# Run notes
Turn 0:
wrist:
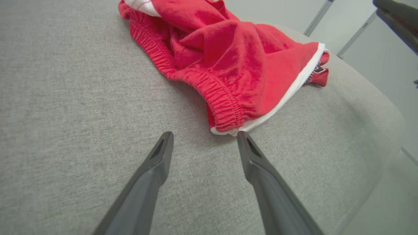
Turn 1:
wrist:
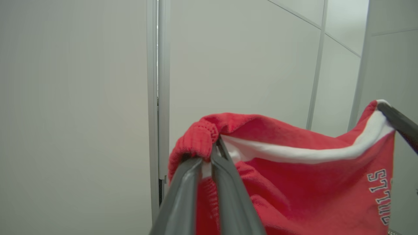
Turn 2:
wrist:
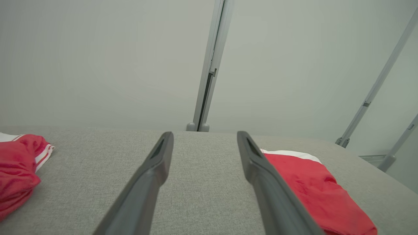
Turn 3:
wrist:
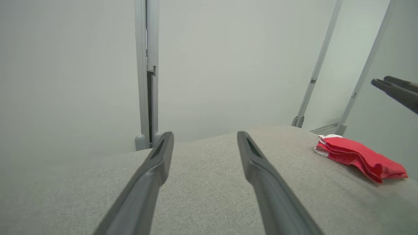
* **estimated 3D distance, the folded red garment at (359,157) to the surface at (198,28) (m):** 0.597
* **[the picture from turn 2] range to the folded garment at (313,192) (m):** 0.234
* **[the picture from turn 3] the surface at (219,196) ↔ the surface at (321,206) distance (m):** 0.161
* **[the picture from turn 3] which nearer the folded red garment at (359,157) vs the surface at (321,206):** surface at (321,206)
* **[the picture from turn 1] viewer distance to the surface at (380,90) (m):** 0.685
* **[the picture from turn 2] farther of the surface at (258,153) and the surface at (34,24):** surface at (34,24)
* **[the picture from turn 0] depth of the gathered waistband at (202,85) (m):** 0.113
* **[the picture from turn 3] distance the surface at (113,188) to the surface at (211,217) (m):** 0.149
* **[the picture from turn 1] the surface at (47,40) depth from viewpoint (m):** 0.347
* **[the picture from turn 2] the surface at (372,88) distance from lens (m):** 0.916
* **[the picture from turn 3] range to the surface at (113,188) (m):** 0.231
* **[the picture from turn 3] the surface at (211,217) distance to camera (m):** 0.204
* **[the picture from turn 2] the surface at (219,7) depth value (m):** 0.572
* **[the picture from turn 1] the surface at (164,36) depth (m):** 0.502
